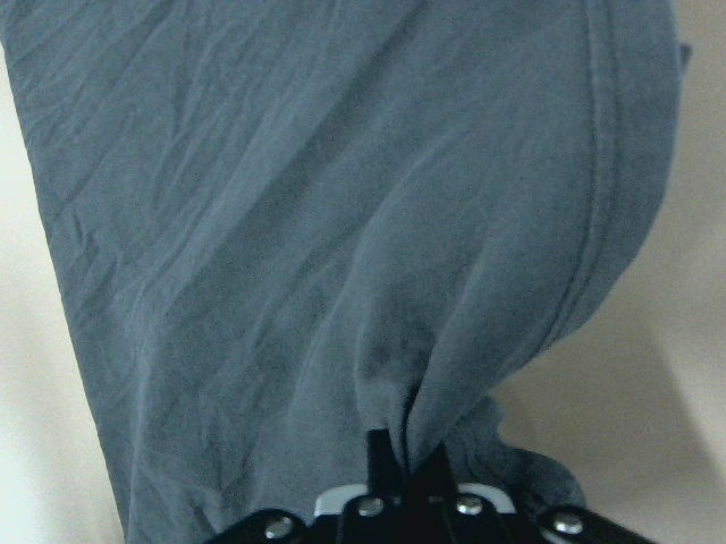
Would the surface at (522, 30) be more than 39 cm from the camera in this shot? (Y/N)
N
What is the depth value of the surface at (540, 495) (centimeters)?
roughly 16 cm
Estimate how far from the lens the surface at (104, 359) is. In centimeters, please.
roughly 32 cm
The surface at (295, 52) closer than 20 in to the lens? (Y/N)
Y
